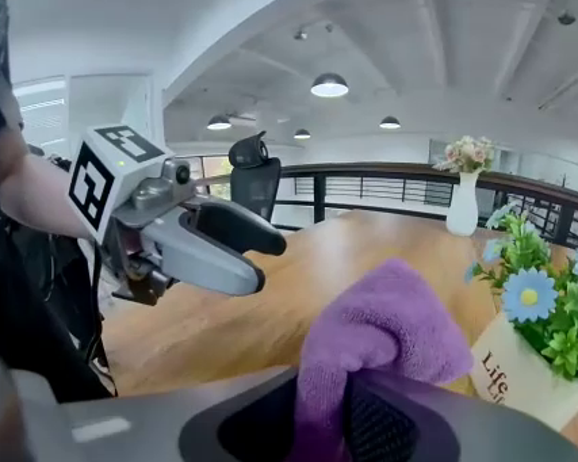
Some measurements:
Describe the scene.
A gripper holds a purple cloth over a wooden-looking table, while a second gripper with black-and-white markers reaches in from the left beside a person. Flowers in a white vase and a plant in a pale container stand on the right. Behind them are a dark railing, a black chair and a white ceiling with hanging lamps.

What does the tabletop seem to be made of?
Wood, or a wood-look surface.

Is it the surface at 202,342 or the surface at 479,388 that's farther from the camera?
surface at 202,342

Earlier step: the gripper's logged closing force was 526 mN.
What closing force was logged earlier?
The logged closing force was 526 mN.

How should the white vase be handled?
Grip it gently around its body and keep it upright so it doesn't tip or spill its flowers.

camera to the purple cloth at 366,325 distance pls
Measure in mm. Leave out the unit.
84

